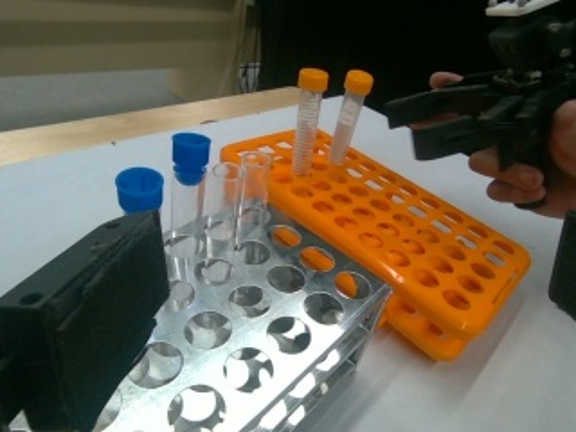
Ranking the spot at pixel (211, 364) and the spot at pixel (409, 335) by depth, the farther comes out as the spot at pixel (409, 335).
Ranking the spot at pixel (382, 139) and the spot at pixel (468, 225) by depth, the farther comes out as the spot at pixel (382, 139).
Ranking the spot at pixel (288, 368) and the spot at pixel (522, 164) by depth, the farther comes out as the spot at pixel (522, 164).
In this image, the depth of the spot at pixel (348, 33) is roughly 133 centimeters.
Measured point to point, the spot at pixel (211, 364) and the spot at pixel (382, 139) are 45 centimeters apart.
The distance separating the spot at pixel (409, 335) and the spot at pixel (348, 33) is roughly 130 centimeters.
